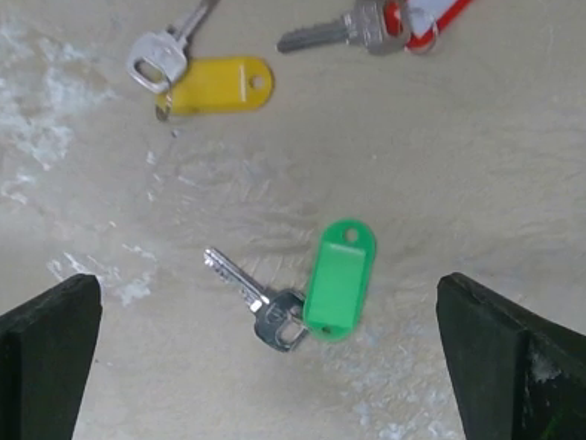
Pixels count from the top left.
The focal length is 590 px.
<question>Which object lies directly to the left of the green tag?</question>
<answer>A metal key</answer>
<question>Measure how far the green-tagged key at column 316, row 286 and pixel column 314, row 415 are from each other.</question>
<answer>5.3 cm</answer>
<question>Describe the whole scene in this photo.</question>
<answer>Three keys with coloured plastic tags lie spread out on a beige, marked surface. One tag is yellow, one is green, and one is red and partly cut off by the top edge. Two dark gripper fingers reach in from the lower left and lower right.</answer>
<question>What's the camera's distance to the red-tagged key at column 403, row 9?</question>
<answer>23.1 cm</answer>
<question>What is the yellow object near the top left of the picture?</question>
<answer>A plastic key tag</answer>
